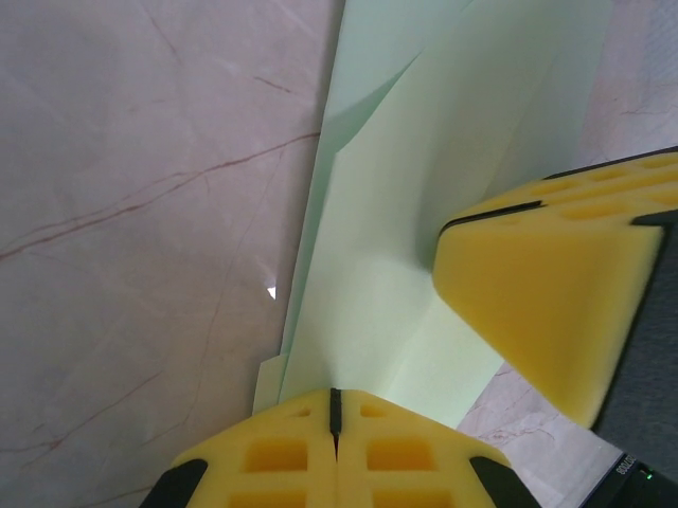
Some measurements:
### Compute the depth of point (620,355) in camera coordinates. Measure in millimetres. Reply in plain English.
I'd say 62 mm.

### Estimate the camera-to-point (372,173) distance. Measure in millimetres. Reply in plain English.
81 mm from the camera.

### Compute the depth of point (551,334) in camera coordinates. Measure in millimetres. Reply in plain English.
Estimated at 68 mm.

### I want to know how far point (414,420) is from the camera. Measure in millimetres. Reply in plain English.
Somewhere near 74 mm.

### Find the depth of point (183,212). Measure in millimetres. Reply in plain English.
Somewhere near 62 mm.

